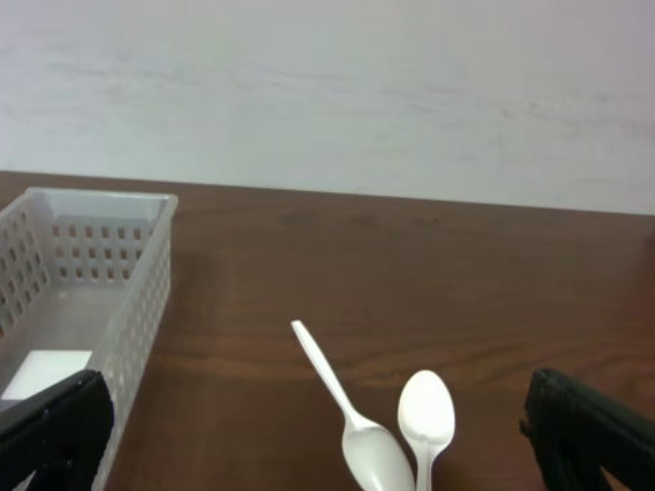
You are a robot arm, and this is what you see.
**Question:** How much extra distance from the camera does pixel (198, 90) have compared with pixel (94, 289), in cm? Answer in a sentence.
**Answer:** The offset in depth of pixel (198, 90) relative to pixel (94, 289) is 16.9 cm.

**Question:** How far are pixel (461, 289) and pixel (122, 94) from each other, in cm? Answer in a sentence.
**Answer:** Taking depth into account, pixel (461, 289) and pixel (122, 94) are 46.5 cm apart.

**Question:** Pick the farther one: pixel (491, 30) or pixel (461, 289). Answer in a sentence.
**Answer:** Ranking pixel (491, 30) and pixel (461, 289) by depth, the farther comes out as pixel (491, 30).

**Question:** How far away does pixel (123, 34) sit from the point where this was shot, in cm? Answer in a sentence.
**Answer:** In this image, the depth of pixel (123, 34) is roughly 50.5 cm.

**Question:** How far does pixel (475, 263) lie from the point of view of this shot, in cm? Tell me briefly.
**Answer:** The camera is separated from pixel (475, 263) by 49.8 cm.

